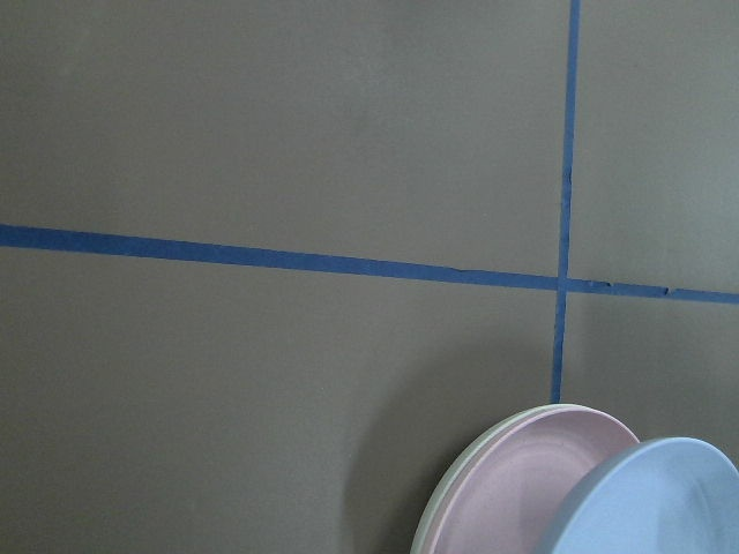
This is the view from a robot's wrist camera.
How far apart are the spot at pixel 218,428 and the spot at pixel 171,238 in real space, point to point? Tell me briefly.
Answer: Roughly 10.5 cm.
For this image, determine the depth of the spot at pixel 31,16. Tell me briefly.
Answer: Estimated at 24.9 cm.
depth of the spot at pixel 171,238
Tell me briefly.
Answer: Around 27.8 cm.
Give me the range from the camera to the spot at pixel 222,284. Tell me briefly.
Answer: 29.0 cm.
In three-dimensional space, how far apart are the spot at pixel 374,379 and the spot at pixel 505,454? Tell me briefly.
Answer: About 10.2 cm.
The spot at pixel 708,525 — depth? Tell me briefly.
Answer: It's roughly 36.4 cm from the lens.
Depth to the spot at pixel 505,454, please. Tell me briefly.
Answer: About 35.2 cm.
